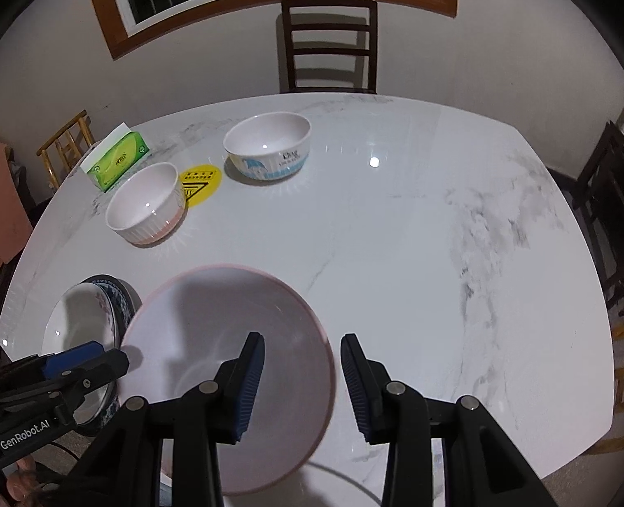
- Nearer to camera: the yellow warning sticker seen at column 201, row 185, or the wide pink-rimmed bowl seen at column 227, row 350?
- the wide pink-rimmed bowl
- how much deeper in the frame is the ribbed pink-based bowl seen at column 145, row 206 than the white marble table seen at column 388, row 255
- about 4.6 centimetres
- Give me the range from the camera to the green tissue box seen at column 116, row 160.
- about 36.8 centimetres
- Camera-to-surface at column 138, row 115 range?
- about 97.2 centimetres
